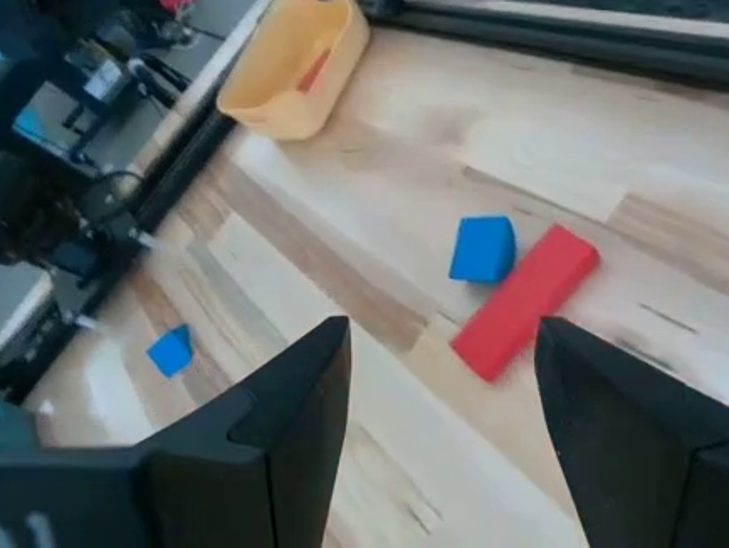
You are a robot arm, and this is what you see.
If the camera had to face the cube at (484, 246) squarely, which way would it rotate, left or right?
A. left B. right
B.
Holding which one near the lens would still let the robot see more of the scene, the orange bin at (294, 68) or the cube at (484, 246)?
A. the cube B. the orange bin
A.
